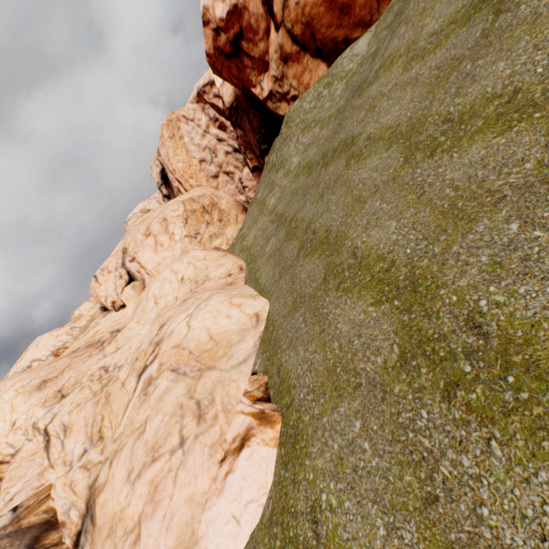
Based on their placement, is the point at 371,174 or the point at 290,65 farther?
the point at 290,65

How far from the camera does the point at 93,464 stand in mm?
8680

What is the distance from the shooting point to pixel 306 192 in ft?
40.4

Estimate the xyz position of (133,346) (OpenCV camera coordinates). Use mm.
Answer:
(-7113, 3654, 13836)

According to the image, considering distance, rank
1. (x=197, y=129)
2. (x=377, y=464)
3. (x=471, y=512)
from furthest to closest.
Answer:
(x=197, y=129) → (x=377, y=464) → (x=471, y=512)

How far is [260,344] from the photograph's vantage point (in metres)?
8.48

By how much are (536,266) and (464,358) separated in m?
1.17

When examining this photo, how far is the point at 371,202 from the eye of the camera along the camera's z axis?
6.25m

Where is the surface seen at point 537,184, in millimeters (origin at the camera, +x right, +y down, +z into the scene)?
(3079, -1060, 3215)

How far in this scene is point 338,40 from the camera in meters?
18.0

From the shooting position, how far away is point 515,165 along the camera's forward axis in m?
3.56

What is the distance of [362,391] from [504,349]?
1.82 meters

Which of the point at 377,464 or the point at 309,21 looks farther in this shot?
the point at 309,21

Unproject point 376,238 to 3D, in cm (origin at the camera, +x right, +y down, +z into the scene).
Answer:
(200, -70, 541)

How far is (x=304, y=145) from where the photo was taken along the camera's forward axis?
18.4m

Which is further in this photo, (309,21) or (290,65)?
(290,65)

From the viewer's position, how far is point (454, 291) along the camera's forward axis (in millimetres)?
3439

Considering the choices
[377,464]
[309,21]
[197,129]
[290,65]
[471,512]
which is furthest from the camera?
[197,129]

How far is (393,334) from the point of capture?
154 inches

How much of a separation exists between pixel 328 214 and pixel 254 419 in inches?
229

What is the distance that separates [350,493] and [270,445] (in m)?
1.95

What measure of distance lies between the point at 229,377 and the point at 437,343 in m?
6.29

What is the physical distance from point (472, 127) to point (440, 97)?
6.31 feet
